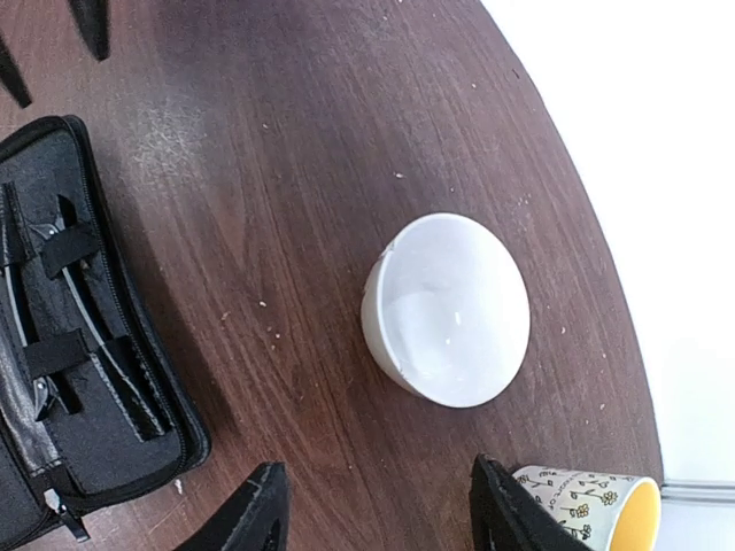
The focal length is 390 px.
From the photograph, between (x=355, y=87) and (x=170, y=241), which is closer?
(x=170, y=241)

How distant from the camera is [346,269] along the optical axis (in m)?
0.268

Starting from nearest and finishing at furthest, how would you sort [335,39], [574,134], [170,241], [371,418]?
[170,241] → [371,418] → [335,39] → [574,134]

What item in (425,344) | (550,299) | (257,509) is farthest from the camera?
(550,299)

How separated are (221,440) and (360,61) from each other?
1.073ft

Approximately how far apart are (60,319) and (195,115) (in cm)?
16.4

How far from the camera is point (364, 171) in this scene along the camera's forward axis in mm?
295

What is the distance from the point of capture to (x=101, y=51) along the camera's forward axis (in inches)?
4.53

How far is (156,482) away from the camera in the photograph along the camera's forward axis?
0.509ft

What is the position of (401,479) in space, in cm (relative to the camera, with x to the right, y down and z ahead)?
(2.0, 14.5, 24.7)

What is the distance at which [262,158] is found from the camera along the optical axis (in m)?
0.258

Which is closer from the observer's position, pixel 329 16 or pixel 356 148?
pixel 356 148

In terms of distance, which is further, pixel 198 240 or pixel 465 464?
pixel 465 464

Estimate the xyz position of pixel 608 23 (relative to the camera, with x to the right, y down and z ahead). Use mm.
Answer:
(304, -323, 368)

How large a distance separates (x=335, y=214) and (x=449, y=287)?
3.80 inches

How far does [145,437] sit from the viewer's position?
0.537 feet

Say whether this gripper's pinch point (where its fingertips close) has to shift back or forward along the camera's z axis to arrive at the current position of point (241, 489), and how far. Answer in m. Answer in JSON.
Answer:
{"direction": "back", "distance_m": 0.017}

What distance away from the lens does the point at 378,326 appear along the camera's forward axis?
19.9cm

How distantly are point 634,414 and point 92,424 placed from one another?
0.554 m

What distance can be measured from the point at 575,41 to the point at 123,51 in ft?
1.723

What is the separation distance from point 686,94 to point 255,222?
0.489m

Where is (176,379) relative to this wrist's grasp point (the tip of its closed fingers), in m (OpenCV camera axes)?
(-0.100, -0.001, 0.081)

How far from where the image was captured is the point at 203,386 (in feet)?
0.679

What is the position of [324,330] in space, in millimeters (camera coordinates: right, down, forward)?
(-32, 37, 250)

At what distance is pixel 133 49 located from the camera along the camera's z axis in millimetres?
227

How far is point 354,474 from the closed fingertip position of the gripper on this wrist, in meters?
0.163

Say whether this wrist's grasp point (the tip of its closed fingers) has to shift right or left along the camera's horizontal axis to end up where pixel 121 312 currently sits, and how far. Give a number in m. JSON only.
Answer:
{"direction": "left", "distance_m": 0.123}
